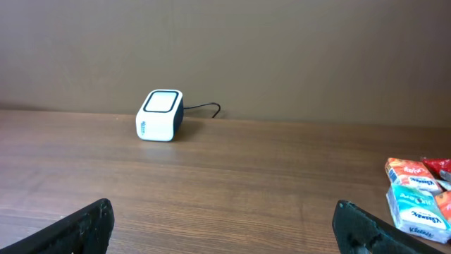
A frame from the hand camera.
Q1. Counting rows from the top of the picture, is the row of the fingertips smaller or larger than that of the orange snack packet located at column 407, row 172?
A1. Larger.

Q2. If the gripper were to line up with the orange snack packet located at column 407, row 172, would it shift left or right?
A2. Right.

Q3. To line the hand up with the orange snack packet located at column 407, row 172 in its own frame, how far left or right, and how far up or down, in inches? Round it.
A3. Right: 12 inches / down: 6 inches.

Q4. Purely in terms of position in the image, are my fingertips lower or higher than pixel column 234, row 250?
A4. Higher.

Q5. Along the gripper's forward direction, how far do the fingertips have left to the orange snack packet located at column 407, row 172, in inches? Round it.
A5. 9 inches.

